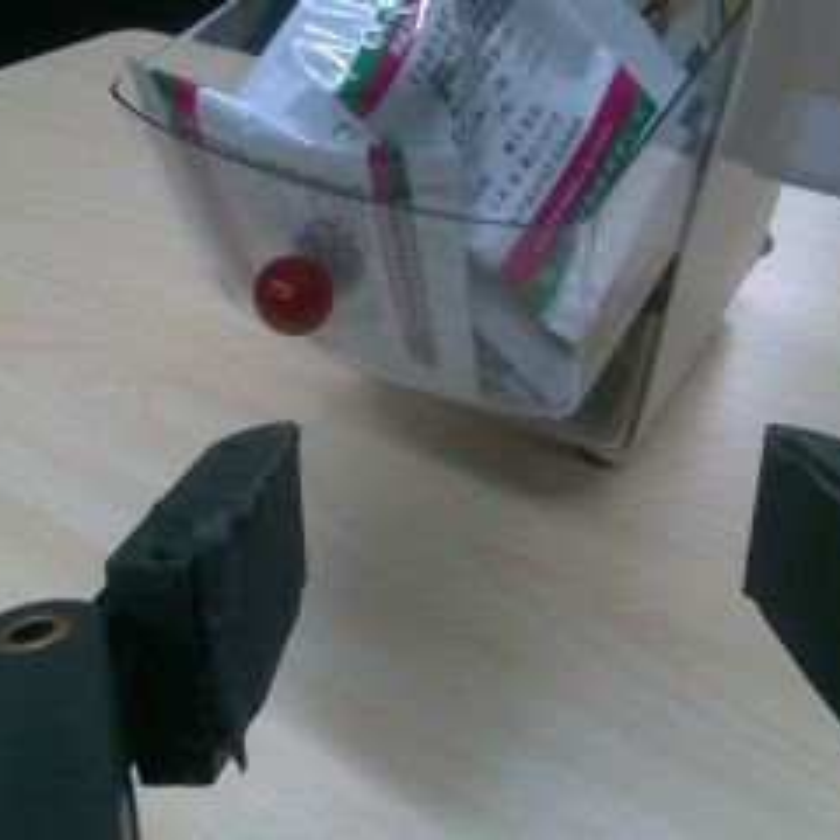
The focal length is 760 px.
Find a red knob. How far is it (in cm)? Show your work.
Position in the image: (292, 288)
Opposite edges: (265, 266), (319, 321)
Apparent size = sqrt((319 - 265)^2 + (321 - 266)^2) = 77 px
Real size: about 1.6 cm
Depth = focal length * real size / apparent size = 760 * 1.6 / 77 = 15.8 cm
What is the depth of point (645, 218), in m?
0.17
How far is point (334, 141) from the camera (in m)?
0.14
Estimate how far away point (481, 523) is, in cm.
27.0
